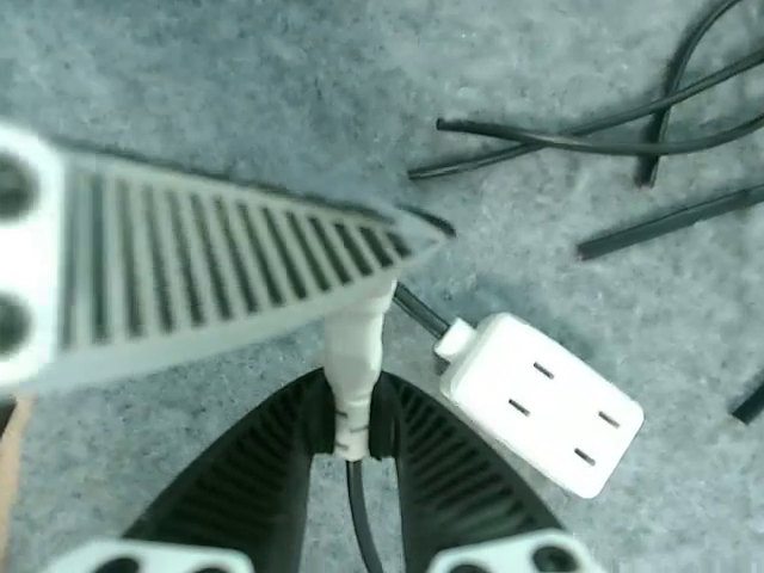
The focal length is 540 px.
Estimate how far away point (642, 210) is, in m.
0.163
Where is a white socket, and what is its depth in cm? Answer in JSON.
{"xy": [544, 406], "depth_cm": 13.9}
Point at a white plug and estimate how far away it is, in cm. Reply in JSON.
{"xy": [358, 340], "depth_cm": 9.2}
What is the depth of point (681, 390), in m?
0.161
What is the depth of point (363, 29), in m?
0.163
